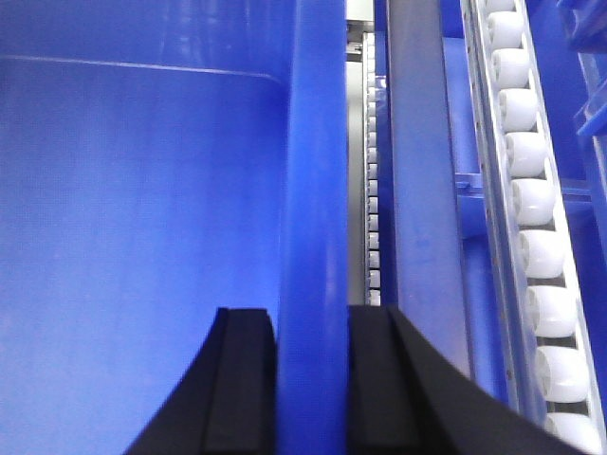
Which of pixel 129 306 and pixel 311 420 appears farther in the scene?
pixel 129 306

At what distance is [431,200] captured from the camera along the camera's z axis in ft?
0.875

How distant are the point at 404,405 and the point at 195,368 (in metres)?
0.040

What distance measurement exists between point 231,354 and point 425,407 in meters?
0.039

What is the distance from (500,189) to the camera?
0.321 m

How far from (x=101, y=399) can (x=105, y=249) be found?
0.079 meters

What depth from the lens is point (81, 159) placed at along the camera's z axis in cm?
28.9

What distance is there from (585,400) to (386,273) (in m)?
0.131

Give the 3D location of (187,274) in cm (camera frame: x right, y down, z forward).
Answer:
(-6.5, 3.5, 26.5)

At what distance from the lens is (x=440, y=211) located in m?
0.265

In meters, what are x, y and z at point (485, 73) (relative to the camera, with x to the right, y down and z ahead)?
(0.137, -0.104, 0.356)

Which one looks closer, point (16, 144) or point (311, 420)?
point (311, 420)

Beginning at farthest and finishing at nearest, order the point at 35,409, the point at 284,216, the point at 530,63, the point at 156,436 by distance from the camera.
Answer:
the point at 530,63 → the point at 35,409 → the point at 284,216 → the point at 156,436

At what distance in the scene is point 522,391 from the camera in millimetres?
274

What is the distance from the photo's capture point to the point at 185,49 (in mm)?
296

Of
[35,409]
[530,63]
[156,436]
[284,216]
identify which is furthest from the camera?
[530,63]

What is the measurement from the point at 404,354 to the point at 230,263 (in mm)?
188

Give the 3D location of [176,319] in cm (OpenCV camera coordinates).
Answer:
(-6.9, 5.9, 25.8)

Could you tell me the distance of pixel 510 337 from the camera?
283 mm

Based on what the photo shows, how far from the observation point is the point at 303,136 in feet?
0.415

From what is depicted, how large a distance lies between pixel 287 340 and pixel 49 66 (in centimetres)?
29.1

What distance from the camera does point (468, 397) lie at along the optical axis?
78 millimetres

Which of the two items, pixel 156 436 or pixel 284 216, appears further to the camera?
pixel 284 216
